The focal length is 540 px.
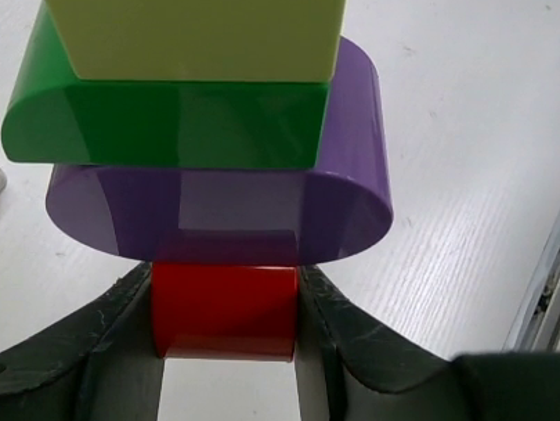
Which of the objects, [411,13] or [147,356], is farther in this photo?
[411,13]

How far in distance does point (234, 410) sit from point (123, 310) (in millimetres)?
243

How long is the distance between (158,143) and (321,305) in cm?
4.7

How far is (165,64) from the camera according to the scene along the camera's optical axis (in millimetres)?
64

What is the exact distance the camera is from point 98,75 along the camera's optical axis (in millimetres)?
66

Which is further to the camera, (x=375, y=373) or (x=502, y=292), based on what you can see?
(x=502, y=292)

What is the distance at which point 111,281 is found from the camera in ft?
1.065

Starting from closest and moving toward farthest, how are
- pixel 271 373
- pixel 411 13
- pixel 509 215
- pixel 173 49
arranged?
pixel 173 49, pixel 271 373, pixel 509 215, pixel 411 13

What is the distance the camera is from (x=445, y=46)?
41.8cm

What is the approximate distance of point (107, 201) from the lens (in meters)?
0.092

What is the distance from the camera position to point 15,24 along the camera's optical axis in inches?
13.80

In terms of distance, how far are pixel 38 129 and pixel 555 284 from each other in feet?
1.295

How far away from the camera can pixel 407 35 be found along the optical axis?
0.413m

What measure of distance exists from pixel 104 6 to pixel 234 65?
16 millimetres

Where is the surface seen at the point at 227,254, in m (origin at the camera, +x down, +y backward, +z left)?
(0.009, -0.113, 0.011)

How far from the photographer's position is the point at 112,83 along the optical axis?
0.067 m

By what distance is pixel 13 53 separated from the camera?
345mm

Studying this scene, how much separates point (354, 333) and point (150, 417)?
0.179 ft

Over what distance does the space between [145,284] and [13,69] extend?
0.946 ft

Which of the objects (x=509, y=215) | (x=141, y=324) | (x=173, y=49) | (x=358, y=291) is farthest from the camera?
(x=509, y=215)

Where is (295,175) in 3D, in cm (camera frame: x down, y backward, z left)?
(-0.6, -8.5, -0.2)

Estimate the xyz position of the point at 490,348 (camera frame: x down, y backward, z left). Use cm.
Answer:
(9.1, -36.6, -13.9)

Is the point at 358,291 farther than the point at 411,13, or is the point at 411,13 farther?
the point at 411,13
